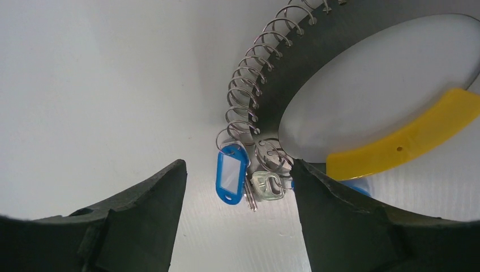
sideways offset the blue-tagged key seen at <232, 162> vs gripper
About 0.5 centimeters to the left, I think.
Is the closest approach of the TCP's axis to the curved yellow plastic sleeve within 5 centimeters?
no
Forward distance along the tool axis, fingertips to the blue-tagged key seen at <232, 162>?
About 0.8 centimeters.
